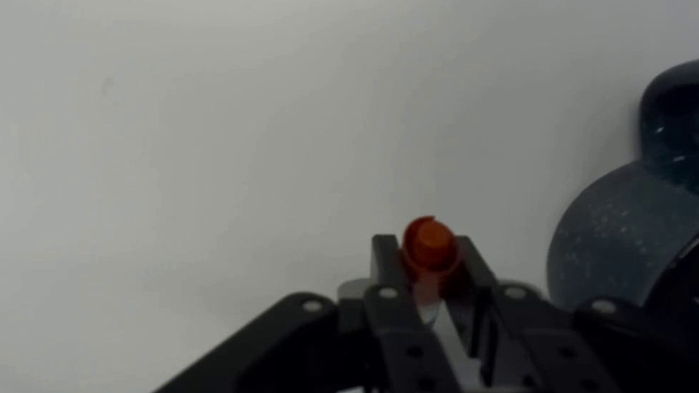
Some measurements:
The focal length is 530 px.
What's the z-distance of pixel column 207, row 263 from the camera? I need it in centimetres. Roughly is fine. I'd estimate 24 cm.
What's the z-distance of pixel column 202, row 291 from the camera? I need it in centimetres. Roughly is fine. I'd estimate 24 cm.
What's the z-distance of pixel column 600, row 242 from the camera? I need it in centimetres. Roughly is fine. I'd estimate 18 cm.
What's the z-distance of pixel column 50, row 387 from the camera? I need it in centimetres. Roughly is fine. I'd estimate 25 cm.
What's the z-distance of pixel column 581, row 69 from the camera? I need it in centimetres. Roughly is fine. I'd estimate 22 cm.
